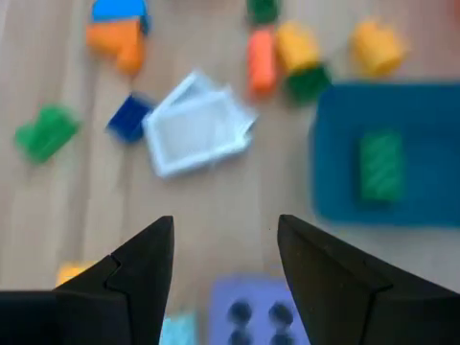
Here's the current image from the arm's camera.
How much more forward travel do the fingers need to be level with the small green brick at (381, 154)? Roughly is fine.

186 mm

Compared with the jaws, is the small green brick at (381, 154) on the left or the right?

Right

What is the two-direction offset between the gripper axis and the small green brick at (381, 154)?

Right 168 mm, down 30 mm

